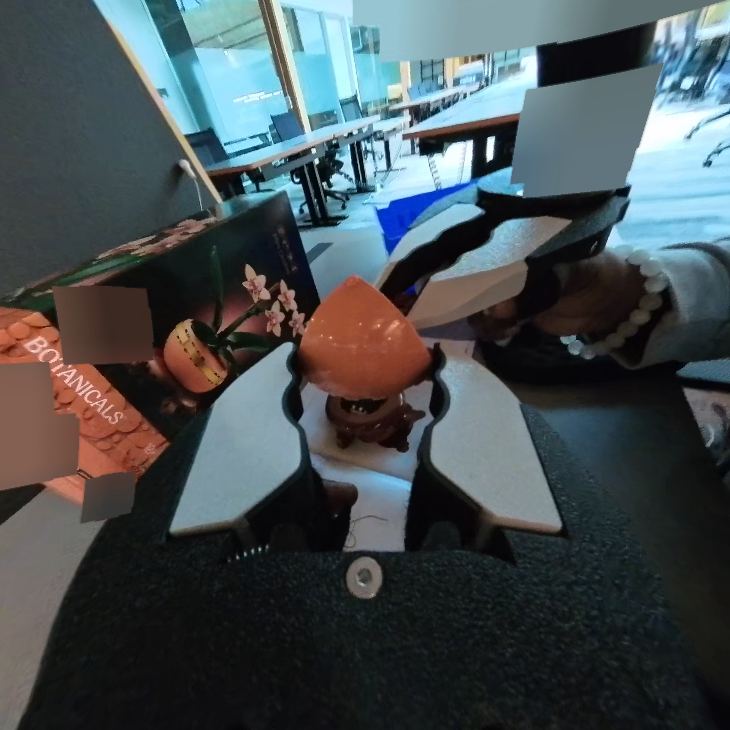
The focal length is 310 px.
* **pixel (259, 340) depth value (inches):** 12.0
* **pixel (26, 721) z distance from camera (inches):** 1.6
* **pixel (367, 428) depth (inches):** 10.8
